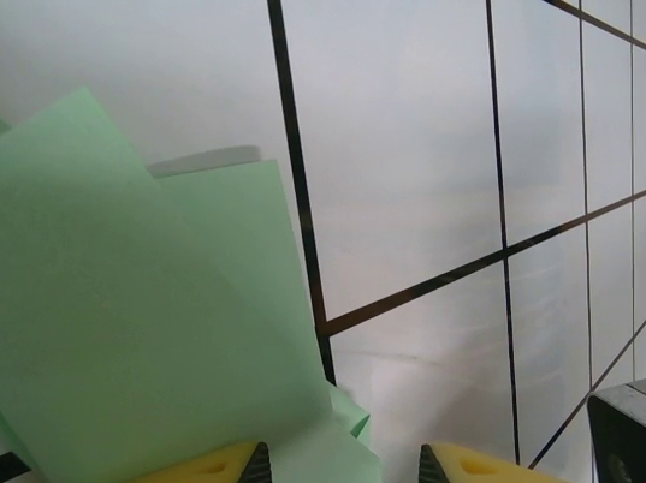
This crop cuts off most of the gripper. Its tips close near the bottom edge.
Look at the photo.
| lateral correction for the green paper sheet seen at (136, 312) | Left. |
| vertical error from the gripper axis to the green paper sheet seen at (136, 312), wrist view | Up: 4 cm. |
